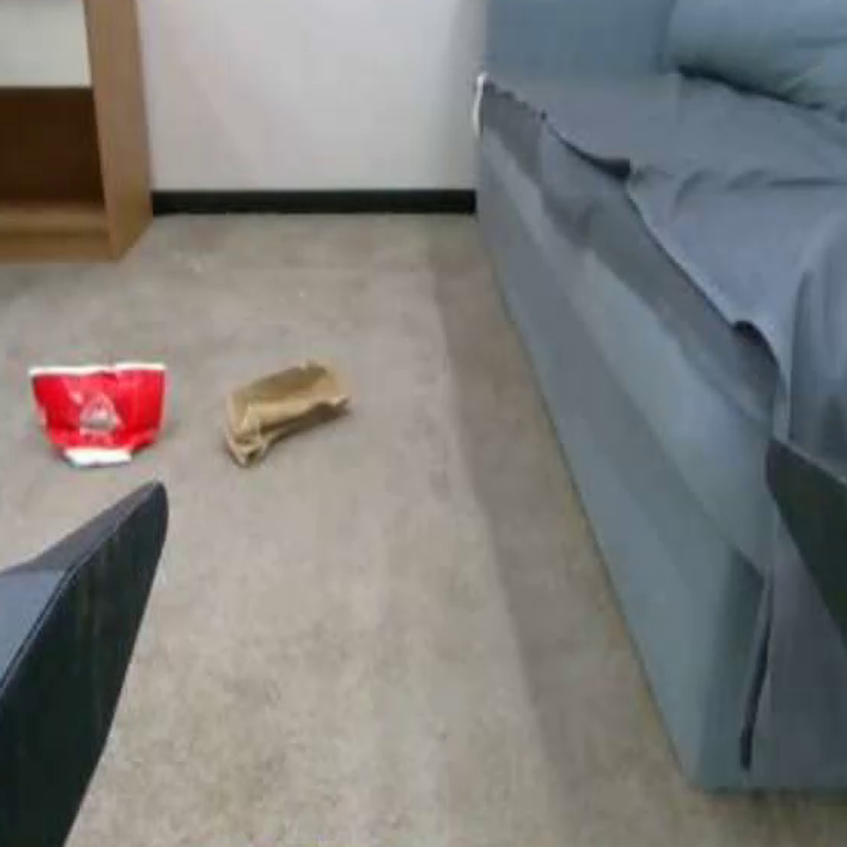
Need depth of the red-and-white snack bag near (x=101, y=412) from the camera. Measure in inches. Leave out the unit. 38.2
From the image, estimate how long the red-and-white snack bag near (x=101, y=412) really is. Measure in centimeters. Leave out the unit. 15.6
